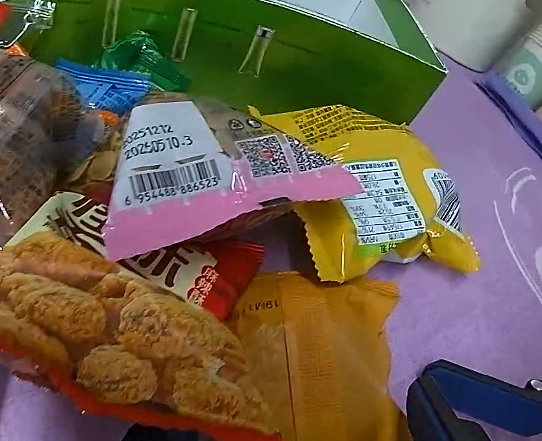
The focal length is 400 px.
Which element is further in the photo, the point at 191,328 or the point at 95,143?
the point at 95,143

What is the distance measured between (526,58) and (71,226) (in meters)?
0.46

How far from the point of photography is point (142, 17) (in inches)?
6.30

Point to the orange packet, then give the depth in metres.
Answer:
(311, 409), 0.106 metres

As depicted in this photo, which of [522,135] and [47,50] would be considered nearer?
[47,50]

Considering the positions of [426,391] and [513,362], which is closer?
[426,391]

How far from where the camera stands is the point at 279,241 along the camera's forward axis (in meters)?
0.16

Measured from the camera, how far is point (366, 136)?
158mm

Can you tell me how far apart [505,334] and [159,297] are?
7.17 inches

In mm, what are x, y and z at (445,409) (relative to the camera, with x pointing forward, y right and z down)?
(86, 44, 47)

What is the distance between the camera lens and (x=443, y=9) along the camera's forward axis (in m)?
0.39

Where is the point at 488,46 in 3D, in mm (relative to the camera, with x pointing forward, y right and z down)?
(397, 251, -220)

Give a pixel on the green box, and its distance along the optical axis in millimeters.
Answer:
(240, 39), 171 millimeters

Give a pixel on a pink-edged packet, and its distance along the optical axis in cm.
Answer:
[214, 175], 10.3 cm

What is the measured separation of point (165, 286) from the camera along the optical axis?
0.326ft

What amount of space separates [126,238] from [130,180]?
1.6 cm

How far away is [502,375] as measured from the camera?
0.16 metres

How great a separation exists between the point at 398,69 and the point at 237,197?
12.4cm

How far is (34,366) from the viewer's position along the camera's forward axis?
61 millimetres

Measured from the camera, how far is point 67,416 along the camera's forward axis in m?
0.10
